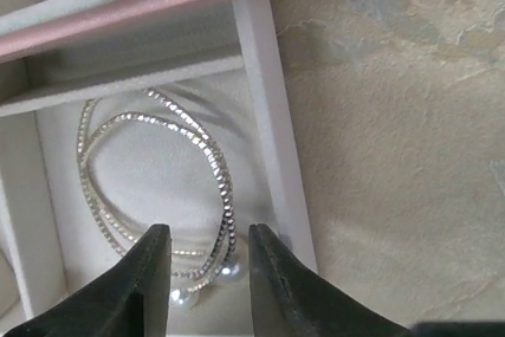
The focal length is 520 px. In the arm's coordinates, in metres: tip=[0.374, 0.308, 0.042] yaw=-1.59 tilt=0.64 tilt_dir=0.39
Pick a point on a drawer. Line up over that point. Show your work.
Drawer: at (272, 125)
Spot straight below the gripper: (221, 217)
Offset right in the image ≈ 0.019 m
Offset up in the image ≈ 0.034 m
Image right, in the arm's axes = (cos(yaw), sin(yaw)) = (cos(-1.59), sin(-1.59)) = (-0.019, -1.000)
Image up, in the arm's axes = (-sin(yaw), cos(yaw)) = (1.000, -0.019)
Move = offset right * image right + offset up * image up = 0.019 * (-0.019, -1.000) + 0.034 * (1.000, -0.019) = (0.034, -0.020) m
Target = tip + move = (0.374, 0.308) + (0.034, -0.020) = (0.408, 0.288) m
Distance to move = sqrt(0.034^2 + (-0.020)^2) = 0.039 m
Lined up already (within 0.02 m)? 0.039 >= 0.02, so no
